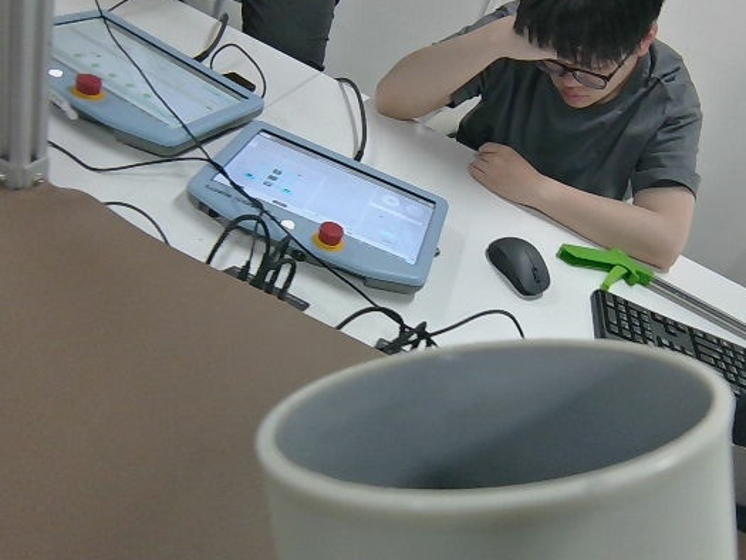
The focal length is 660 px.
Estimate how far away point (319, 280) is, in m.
0.752
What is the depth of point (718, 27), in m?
2.126
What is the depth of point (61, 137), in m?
0.773
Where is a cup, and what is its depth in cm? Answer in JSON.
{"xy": [522, 471], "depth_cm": 15.4}
